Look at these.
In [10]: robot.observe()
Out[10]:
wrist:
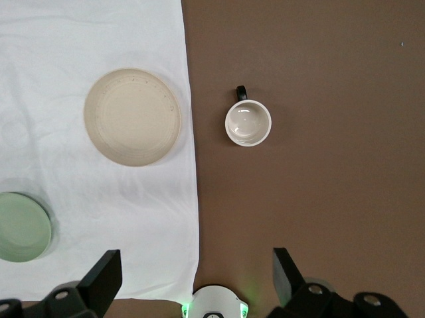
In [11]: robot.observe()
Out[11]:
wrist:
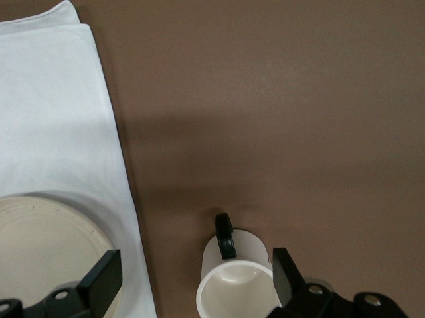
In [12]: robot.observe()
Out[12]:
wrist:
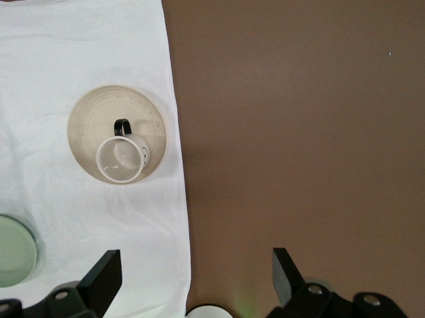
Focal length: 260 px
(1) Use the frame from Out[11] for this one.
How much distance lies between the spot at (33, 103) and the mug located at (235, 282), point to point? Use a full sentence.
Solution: The spot at (33, 103) and the mug located at (235, 282) sit about 35.1cm from each other.
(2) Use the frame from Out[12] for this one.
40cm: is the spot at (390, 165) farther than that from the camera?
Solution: yes
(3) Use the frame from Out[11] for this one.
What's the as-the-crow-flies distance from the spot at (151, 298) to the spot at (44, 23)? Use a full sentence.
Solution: The spot at (44, 23) lies at a distance from the spot at (151, 298) of about 37.9cm.
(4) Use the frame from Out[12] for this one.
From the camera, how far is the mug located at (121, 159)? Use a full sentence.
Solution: From the lens, the mug located at (121, 159) is about 59.8cm away.
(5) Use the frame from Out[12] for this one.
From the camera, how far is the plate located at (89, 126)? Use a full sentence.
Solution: The photo places the plate located at (89, 126) at a depth of 58.9cm.
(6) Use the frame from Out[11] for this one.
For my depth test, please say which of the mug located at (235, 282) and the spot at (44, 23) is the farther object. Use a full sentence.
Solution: Looking at the mug located at (235, 282) and the spot at (44, 23), the one further back is the mug located at (235, 282).
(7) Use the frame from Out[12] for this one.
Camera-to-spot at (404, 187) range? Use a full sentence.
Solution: The spot at (404, 187) has a depth from the camera of 60.5cm.
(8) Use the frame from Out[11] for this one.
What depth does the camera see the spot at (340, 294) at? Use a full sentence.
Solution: The spot at (340, 294) has a depth from the camera of 36.2cm.
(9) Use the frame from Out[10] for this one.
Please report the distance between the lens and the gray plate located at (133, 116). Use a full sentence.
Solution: The range from the camera to the gray plate located at (133, 116) is 60.5cm.
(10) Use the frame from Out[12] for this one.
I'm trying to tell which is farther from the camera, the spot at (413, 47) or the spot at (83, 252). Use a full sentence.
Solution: Measured from the camera, the farther of the spot at (413, 47) and the spot at (83, 252) is the spot at (83, 252).
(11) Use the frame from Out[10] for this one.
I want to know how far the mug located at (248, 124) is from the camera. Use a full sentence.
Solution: Seen from the camera, the mug located at (248, 124) lies at a depth of 60.6cm.
